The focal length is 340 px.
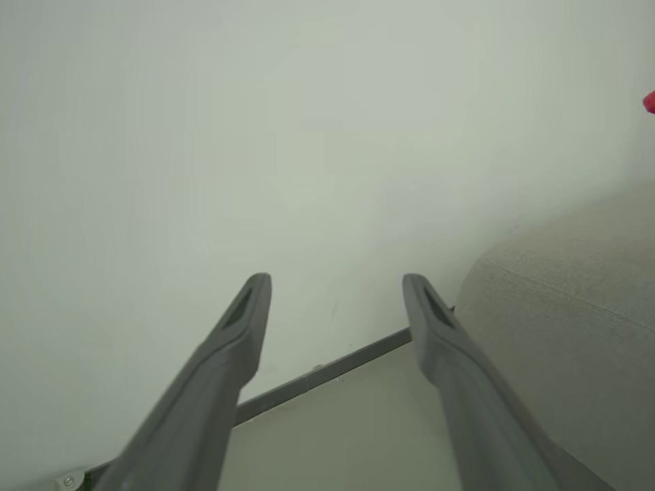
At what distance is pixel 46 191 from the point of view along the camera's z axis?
49.2cm

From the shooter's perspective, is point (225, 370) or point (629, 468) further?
point (629, 468)

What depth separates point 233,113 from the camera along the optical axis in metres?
0.560

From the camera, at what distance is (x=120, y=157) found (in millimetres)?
516

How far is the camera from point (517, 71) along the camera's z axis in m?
0.778

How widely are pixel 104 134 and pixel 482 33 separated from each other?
0.766m

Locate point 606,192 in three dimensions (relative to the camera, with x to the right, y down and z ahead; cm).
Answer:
(99.4, -18.8, 112.1)

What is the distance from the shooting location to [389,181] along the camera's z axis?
0.727 m

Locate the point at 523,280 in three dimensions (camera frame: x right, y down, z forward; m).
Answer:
(0.294, 0.053, 0.488)

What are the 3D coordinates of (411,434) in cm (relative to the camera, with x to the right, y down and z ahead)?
(16.5, 37.5, 65.9)

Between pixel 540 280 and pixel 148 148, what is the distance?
2.050 feet

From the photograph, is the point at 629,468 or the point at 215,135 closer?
the point at 629,468

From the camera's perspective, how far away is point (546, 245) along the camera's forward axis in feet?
1.706

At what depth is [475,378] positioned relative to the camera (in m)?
0.062

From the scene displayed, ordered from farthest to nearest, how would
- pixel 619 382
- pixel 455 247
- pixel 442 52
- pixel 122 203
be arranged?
1. pixel 455 247
2. pixel 442 52
3. pixel 122 203
4. pixel 619 382

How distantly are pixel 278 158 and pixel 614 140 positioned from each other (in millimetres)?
1161

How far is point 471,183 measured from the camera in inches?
32.79

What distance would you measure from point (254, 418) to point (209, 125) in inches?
24.41

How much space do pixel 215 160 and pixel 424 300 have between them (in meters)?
0.555

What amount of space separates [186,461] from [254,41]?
613 millimetres

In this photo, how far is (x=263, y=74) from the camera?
558mm

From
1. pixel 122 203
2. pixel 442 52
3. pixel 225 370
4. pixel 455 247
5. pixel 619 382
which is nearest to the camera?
pixel 225 370

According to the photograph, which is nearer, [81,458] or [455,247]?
[81,458]
